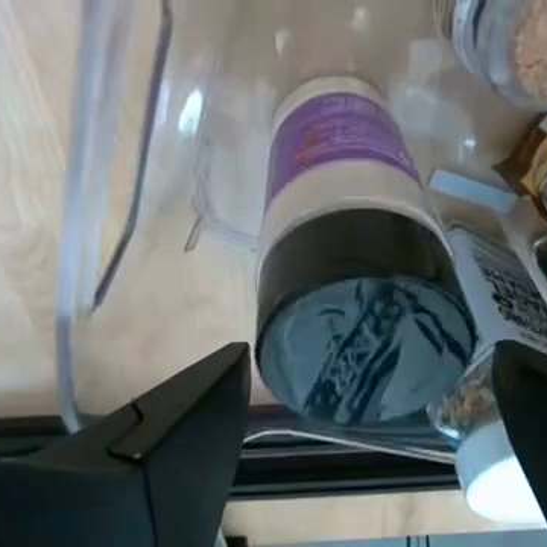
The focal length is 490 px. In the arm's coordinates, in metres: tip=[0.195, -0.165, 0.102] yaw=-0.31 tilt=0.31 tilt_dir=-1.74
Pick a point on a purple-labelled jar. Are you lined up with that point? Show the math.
Purple-labelled jar: pixel (359, 274)
Going straight down, the gripper lands at: (370, 358)
Offset right in the image ≈ -0.005 m
Offset up in the image ≈ 0.028 m
Image right, in the arm's axes = (cos(yaw), sin(yaw)) = (cos(-0.31), sin(-0.31)) = (0.952, -0.305)
Image up, in the arm's axes = (-sin(yaw), cos(yaw)) = (0.305, 0.952)
Move = offset right × image right + offset up × image up = -0.005 × (0.952, -0.305) + 0.028 × (0.305, 0.952) = (0.004, 0.028) m
Goal = tip + move = (0.195, -0.165) + (0.004, 0.028) = (0.199, -0.137) m
Distance to move = √(0.004² + 0.028²) = 0.028 m
Lined up (within 0.02 m)? 0.028 ≥ 0.02, so no
